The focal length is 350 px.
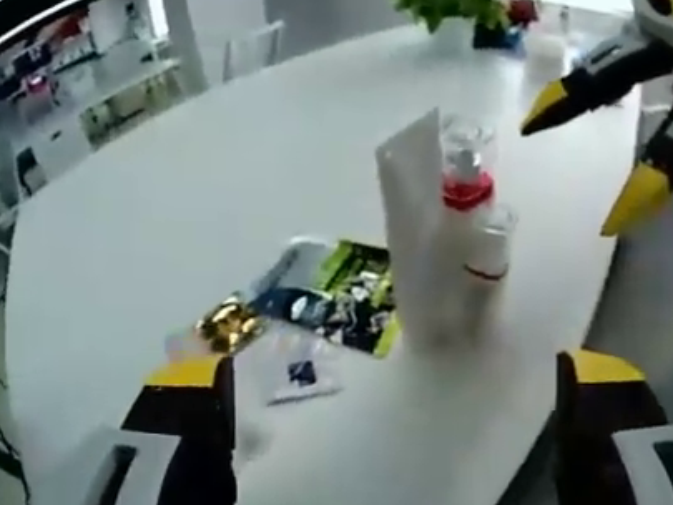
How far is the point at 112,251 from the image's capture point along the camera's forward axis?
457 mm

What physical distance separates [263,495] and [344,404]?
0.10 metres

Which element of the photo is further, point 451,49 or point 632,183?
point 451,49

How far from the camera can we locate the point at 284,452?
235 mm

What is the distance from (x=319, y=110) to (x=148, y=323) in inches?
21.41

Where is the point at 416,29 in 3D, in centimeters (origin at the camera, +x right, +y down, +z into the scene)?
(34.7, -102.5, 135.7)

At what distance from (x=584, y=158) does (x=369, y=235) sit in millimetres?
359

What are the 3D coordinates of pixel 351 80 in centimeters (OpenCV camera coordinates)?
(3.1, -43.7, 82.6)

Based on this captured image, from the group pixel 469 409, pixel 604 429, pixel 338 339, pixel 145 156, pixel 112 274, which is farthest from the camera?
pixel 145 156

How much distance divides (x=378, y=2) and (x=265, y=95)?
2.08 metres

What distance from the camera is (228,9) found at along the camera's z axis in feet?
7.01

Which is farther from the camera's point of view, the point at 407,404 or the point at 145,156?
the point at 145,156

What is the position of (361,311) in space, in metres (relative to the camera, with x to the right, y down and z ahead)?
(0.022, 0.053, 0.315)

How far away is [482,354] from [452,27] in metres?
0.96

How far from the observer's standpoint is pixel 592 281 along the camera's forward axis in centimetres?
28.0

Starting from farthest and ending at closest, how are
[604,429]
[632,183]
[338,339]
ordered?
[338,339]
[632,183]
[604,429]

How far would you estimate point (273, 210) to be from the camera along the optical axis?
45.8cm

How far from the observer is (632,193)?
135 millimetres

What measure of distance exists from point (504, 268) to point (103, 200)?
0.70 metres

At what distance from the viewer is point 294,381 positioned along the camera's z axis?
0.912 ft

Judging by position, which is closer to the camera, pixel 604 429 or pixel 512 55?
pixel 604 429

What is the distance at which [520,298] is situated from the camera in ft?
0.95

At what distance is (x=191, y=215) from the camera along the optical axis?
48.5 centimetres
